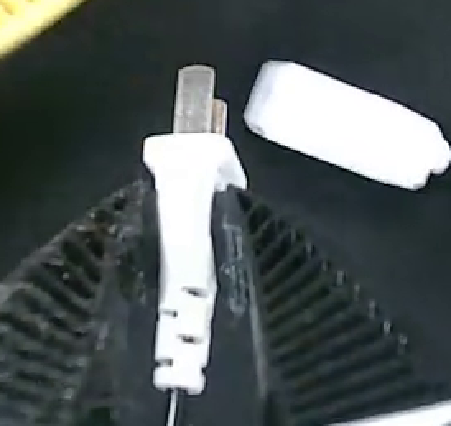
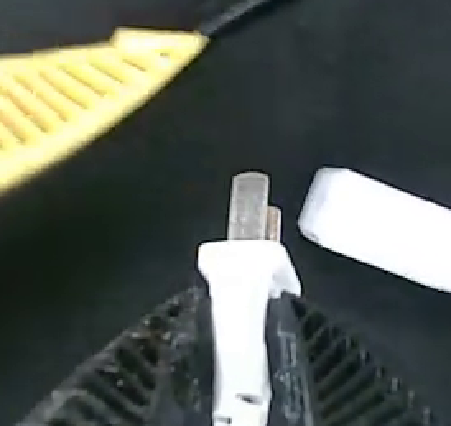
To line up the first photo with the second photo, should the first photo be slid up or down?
Down.
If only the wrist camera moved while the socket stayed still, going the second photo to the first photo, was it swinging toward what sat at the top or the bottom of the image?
The bottom.
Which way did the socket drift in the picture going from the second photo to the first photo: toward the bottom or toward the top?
Toward the top.
